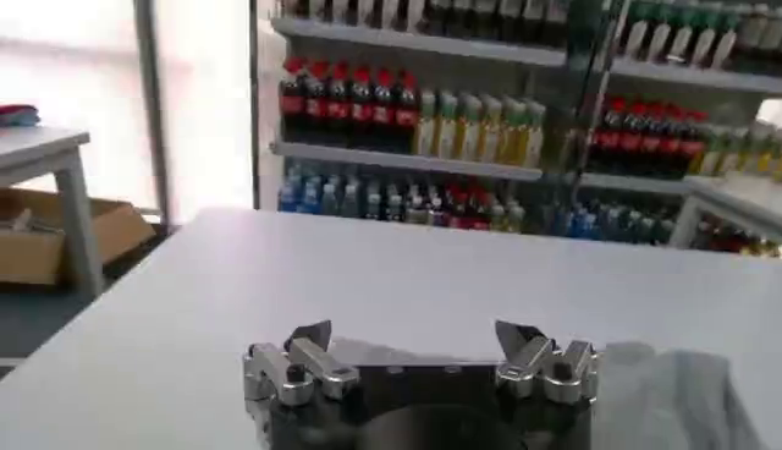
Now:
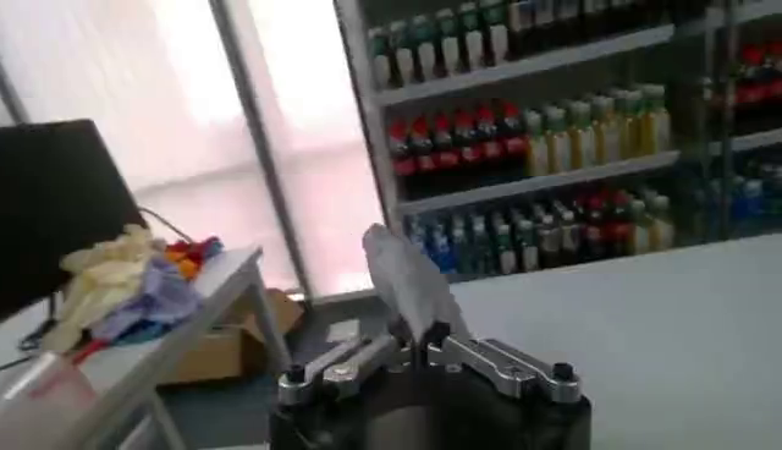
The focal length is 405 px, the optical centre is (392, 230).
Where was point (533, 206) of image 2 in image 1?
[410, 185]
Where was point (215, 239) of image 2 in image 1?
[29, 108]
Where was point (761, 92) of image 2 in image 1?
[615, 141]
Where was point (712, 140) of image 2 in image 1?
[568, 169]
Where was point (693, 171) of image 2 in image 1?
[547, 193]
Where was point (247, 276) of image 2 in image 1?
[54, 159]
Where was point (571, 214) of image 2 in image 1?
[439, 201]
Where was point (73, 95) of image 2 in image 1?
out of view
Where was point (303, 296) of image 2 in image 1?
[160, 219]
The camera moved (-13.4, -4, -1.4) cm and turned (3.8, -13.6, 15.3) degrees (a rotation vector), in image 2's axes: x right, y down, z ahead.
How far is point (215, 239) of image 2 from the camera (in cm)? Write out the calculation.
Match in image 1: (29, 108)
Lens distortion: small
Corrected for the turn = (29, 108) rotated by (-3.8, 13.6, -15.3) degrees = (164, 225)
Disparity in x = 164 - 215 = -51 px
Pixels from centre = 164 - 392 = -228 px
Depth = (focal length * move right - pixels from centre * move ahead) / disparity = (405 * (-13.4) - (-228) * (-1.4)) / (-51) = (-5427 - 319.2) / (-51) = -5746.2 / (-51) = 112.7 cm
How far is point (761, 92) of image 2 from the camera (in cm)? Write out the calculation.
Match in image 1: (615, 141)
Lens distortion: small
Corrected for the turn = (615, 141) rotated by (-3.8, 13.6, -15.3) degrees = (719, 78)
Disparity in x = 719 - 761 = -42 px
Pixels from centre = 719 - 392 = 327 px
Depth = (focal length * move right - pixels from centre * move ahead) / disparity = (405 * (-13.4) - 327 * (-1.4)) / (-42) = (-5427 - (-457.8)) / (-42) = -4969.2 / (-42) = 118.3 cm
